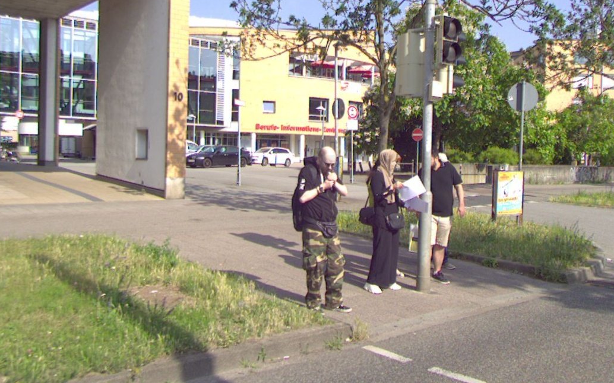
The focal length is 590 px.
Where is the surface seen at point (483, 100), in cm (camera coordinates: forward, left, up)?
(2887, -873, 435)

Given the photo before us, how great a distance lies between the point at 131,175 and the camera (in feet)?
58.5

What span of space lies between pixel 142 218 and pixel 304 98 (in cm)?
4752

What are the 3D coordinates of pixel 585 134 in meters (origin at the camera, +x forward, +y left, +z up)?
(42.52, -20.20, 4.04)

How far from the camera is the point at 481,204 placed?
54.7 ft

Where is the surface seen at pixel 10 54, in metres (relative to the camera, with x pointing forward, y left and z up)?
(46.79, 23.68, 10.57)

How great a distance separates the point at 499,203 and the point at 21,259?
877 centimetres

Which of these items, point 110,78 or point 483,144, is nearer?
point 110,78

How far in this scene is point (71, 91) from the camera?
47541 millimetres

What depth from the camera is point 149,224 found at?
11123 millimetres

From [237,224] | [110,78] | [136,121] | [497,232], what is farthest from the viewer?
[110,78]

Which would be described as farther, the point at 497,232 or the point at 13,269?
the point at 497,232

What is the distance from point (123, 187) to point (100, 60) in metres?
4.66

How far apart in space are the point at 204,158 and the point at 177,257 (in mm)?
29119

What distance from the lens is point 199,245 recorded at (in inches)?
365

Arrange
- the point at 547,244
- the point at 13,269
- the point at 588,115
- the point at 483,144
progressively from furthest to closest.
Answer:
the point at 588,115 > the point at 483,144 > the point at 547,244 > the point at 13,269

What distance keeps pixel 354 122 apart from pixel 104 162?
36.9 feet

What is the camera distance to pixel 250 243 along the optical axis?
9632 millimetres

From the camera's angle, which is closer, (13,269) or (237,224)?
(13,269)

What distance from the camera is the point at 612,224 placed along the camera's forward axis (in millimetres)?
13784

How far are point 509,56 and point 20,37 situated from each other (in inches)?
1417

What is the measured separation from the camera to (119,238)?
9.31m

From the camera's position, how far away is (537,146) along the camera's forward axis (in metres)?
43.5
